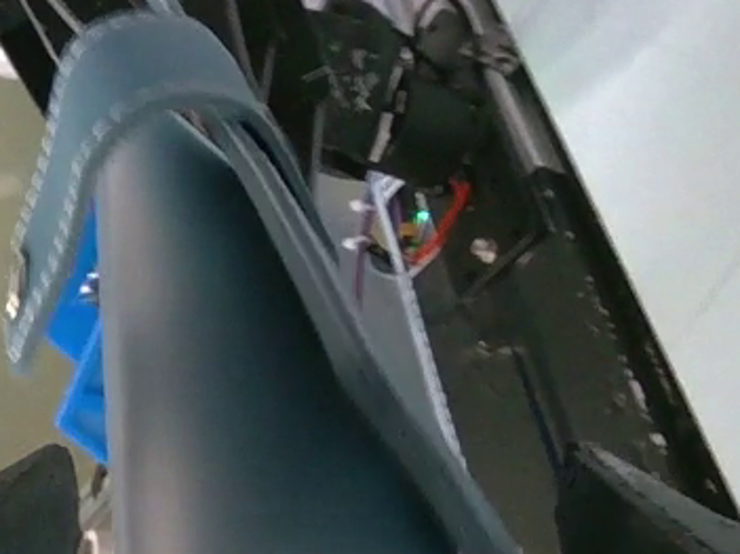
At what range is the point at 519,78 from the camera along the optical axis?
560mm

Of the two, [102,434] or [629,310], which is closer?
[629,310]

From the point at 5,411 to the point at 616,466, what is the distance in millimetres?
1768

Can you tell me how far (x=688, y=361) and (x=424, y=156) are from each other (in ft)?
0.646

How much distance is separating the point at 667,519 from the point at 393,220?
1.703ft

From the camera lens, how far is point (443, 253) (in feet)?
1.852

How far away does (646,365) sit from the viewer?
17.53 inches

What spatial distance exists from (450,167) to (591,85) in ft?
0.303

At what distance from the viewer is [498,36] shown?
0.588 metres

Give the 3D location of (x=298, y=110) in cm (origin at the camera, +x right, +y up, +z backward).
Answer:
(-1.9, 4.2, -23.4)

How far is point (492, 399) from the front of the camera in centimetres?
50.8

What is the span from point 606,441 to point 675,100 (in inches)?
6.73

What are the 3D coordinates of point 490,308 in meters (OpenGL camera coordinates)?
(0.068, -0.019, -0.527)

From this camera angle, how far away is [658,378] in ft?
1.451

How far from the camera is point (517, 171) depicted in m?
0.526

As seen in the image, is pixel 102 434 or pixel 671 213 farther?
pixel 102 434

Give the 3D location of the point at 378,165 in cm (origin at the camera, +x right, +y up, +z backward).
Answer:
(0.4, 6.4, -53.3)

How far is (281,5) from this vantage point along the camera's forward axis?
231 mm

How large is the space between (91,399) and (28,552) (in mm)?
675

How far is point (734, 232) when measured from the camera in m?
0.417

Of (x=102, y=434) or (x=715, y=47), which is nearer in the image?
(x=715, y=47)
